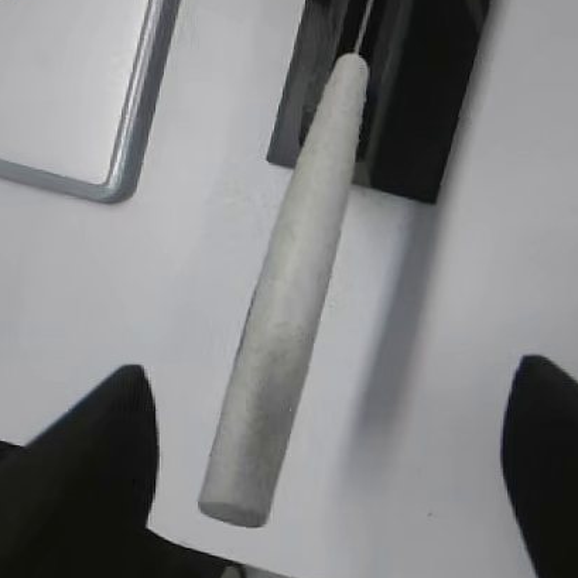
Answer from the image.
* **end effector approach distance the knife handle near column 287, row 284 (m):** 0.05
